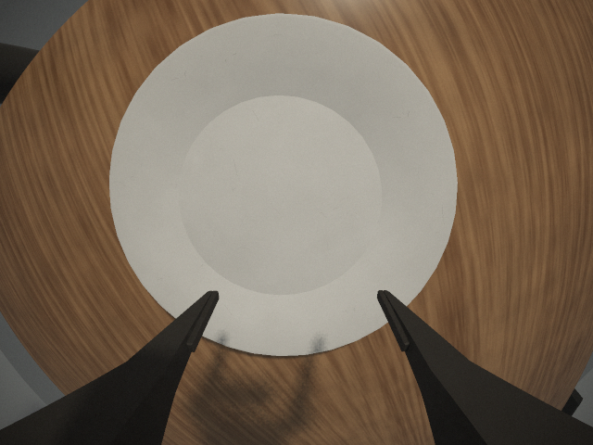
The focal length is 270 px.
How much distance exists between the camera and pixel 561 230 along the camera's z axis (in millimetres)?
198

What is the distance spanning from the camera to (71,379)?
0.913 feet

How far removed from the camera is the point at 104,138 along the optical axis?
17.4 centimetres

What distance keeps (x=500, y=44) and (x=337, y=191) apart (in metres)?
0.204

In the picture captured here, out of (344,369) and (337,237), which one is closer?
(337,237)

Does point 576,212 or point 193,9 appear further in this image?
point 576,212

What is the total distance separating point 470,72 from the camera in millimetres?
158

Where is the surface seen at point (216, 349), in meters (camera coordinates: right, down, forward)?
(-0.079, 0.125, 0.235)

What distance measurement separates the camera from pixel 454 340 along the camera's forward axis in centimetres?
23.6

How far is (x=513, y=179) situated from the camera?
183 mm

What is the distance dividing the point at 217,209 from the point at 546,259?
348 mm

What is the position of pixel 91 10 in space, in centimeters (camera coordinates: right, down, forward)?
(-18.7, -19.3, 13.5)

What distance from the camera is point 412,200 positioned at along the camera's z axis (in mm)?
179

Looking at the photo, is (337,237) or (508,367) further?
(508,367)

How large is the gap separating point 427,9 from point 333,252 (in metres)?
0.210

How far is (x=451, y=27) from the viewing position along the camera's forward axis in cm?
14.7

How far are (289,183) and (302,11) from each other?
5.03 inches
